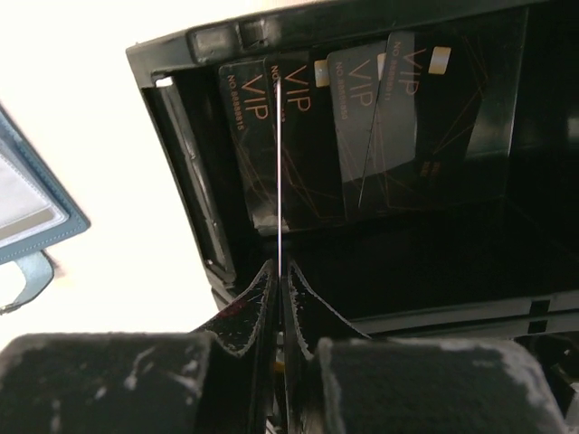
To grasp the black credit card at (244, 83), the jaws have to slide left.
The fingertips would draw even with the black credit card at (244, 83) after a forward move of 0.07 metres.
